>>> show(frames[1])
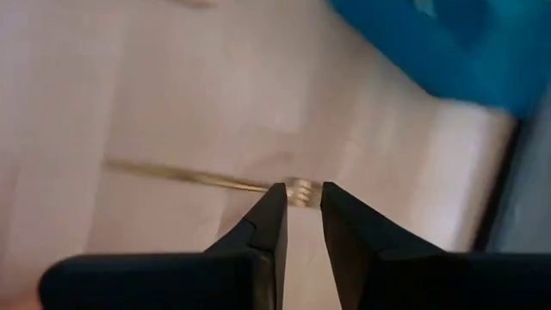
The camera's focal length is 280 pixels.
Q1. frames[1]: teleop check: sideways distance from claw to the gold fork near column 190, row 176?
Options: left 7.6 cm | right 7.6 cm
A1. left 7.6 cm

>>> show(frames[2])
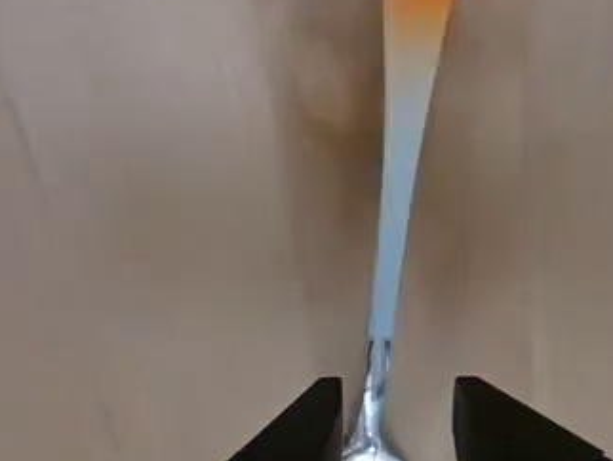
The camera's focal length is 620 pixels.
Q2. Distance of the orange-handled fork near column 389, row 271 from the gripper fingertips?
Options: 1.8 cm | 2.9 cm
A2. 2.9 cm

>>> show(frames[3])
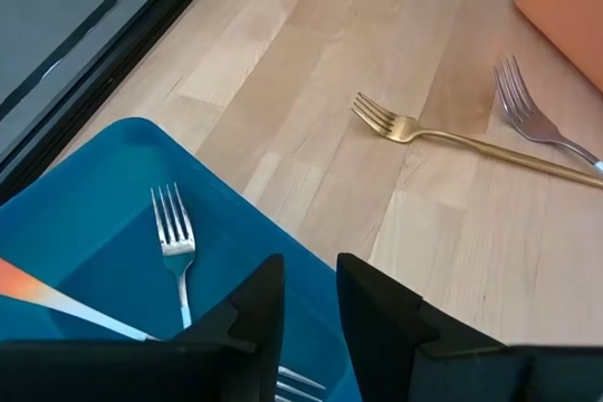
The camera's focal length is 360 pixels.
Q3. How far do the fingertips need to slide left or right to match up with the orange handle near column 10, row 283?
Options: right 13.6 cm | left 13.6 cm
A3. left 13.6 cm

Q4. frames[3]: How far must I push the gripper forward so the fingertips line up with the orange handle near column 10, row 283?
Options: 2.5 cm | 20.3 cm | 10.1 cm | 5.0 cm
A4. 5.0 cm

